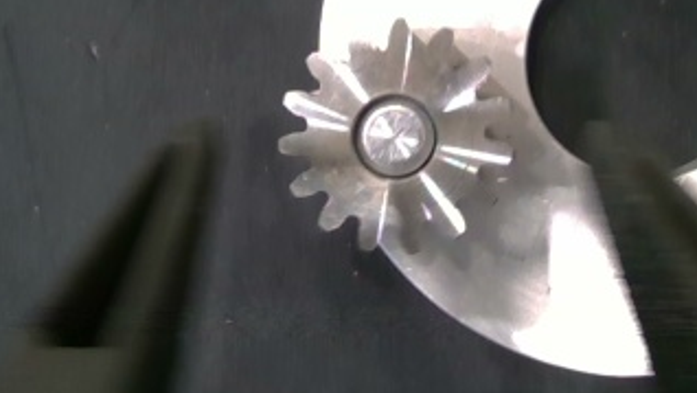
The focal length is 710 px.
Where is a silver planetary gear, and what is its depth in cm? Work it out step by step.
Pixel: (397, 148)
Edges: (295, 180), (505, 99)
Span in pixels = √((505 − 295)² + (180 − 99)²) = 225 px
Actual span ≈ 3.7 cm
Distance from the camera = focal length × actual span / span in pixels = 710 × 3.7 / 225 = 11.7 cm
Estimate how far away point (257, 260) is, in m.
0.167
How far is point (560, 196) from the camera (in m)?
0.152
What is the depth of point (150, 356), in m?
0.079
